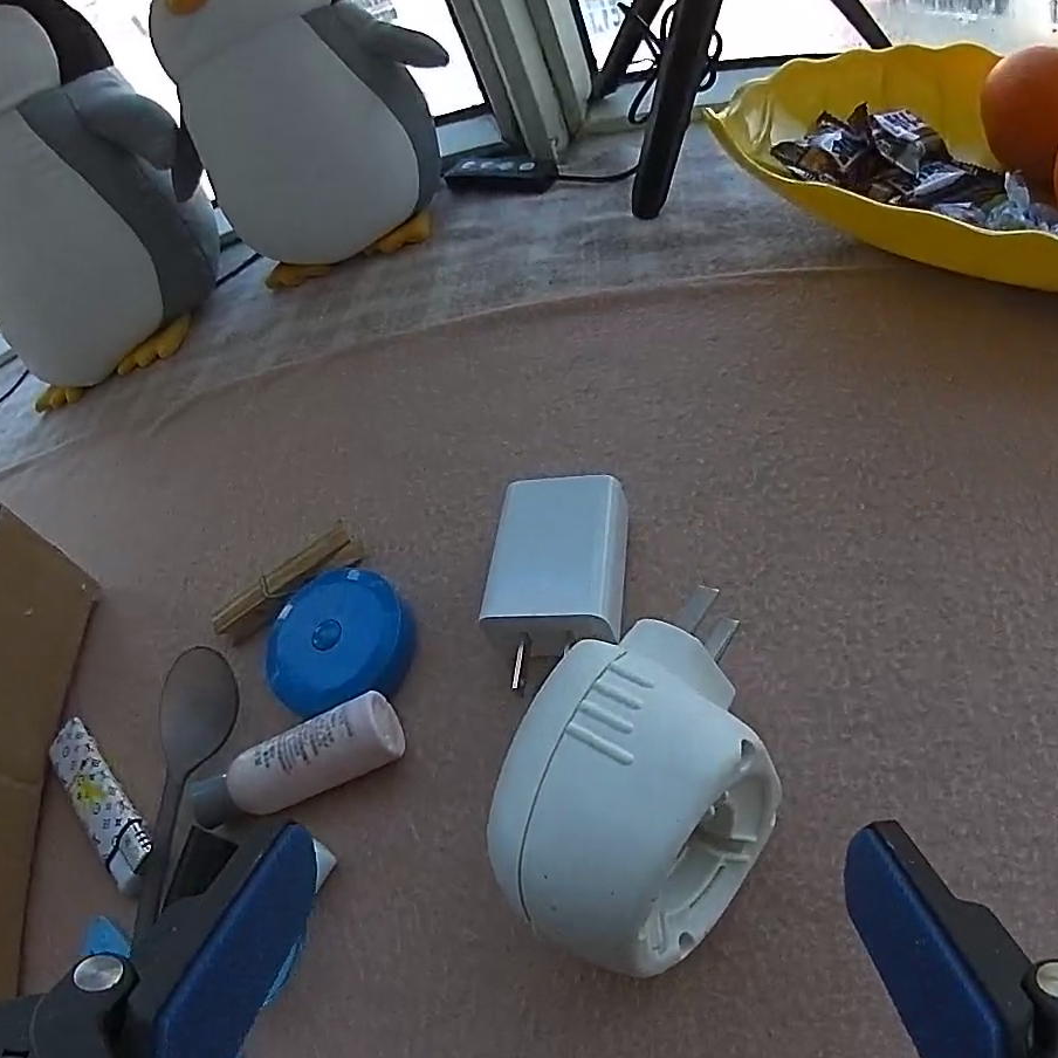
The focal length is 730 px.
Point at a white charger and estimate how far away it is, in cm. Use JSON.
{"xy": [557, 565], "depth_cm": 18.9}
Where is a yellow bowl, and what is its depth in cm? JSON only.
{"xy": [927, 78], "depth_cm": 25.9}
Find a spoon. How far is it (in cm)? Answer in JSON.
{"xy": [199, 702], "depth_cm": 22.1}
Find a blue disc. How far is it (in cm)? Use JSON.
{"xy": [342, 639], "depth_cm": 20.7}
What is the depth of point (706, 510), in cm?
21.3
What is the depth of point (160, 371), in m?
0.36
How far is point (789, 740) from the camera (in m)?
0.17
